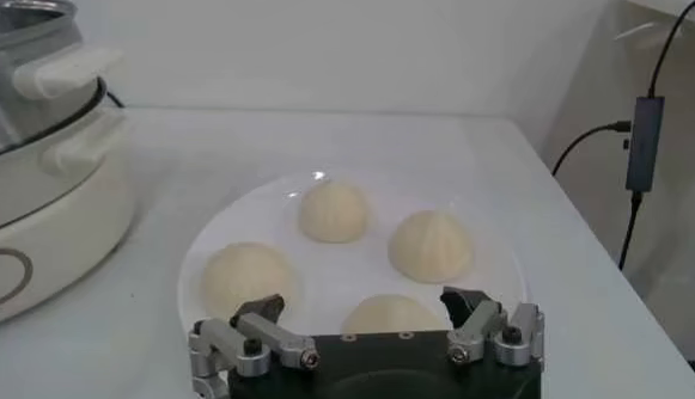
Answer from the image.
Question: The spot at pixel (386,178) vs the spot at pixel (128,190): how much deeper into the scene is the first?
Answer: 97 millimetres

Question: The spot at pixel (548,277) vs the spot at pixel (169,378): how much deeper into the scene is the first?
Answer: 97 millimetres

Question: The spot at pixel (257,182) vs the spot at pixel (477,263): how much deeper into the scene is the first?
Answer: 141 millimetres

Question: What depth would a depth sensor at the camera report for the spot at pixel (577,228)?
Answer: 457 millimetres

